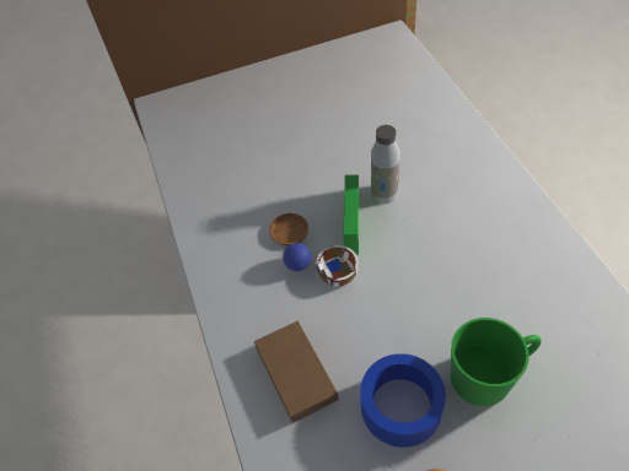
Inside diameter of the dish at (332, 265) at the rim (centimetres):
6
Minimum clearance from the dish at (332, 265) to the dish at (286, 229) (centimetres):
5
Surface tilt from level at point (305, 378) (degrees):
0
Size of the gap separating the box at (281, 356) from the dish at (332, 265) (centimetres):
8
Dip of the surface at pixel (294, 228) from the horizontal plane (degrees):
0
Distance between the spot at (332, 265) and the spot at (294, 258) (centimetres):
6
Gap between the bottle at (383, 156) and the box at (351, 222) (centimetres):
2
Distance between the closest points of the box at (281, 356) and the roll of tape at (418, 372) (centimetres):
3
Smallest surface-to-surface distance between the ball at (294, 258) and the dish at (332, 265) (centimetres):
1
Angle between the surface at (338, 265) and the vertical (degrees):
90
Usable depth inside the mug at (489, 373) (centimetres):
8
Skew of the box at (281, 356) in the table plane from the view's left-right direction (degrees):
64
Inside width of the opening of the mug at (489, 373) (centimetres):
9
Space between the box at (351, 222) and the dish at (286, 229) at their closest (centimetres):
6
